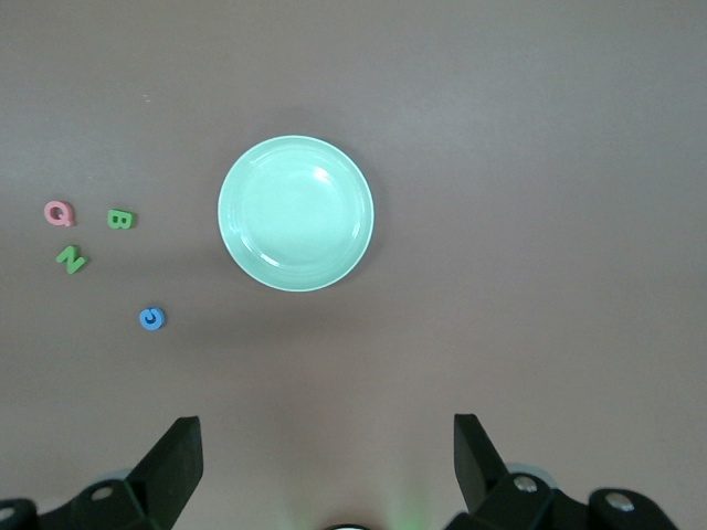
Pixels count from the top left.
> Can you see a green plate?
yes
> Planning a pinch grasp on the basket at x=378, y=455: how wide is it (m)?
I can't find the basket in this picture.
